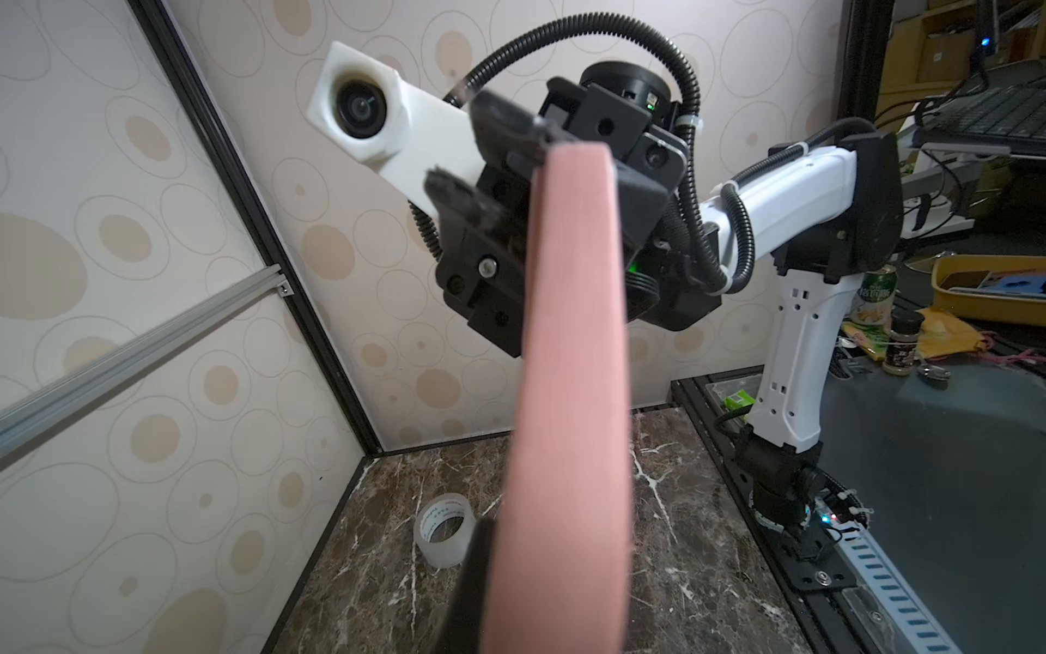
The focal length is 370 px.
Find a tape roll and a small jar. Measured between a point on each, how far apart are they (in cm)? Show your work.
Tape roll: pixel (444, 552), depth ≈ 56.6 cm
Small jar: pixel (906, 321), depth ≈ 63.7 cm
Difference in the image plane ≈ 85.8 cm
Depth difference = 63.7 - 56.6 = 7.1 cm
Distance = √(difference in the image plane² + depth difference²) = √(85.8² + 7.1²) = 86.1 cm
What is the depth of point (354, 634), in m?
0.060
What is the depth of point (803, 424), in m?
0.419
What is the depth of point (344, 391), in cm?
82.8
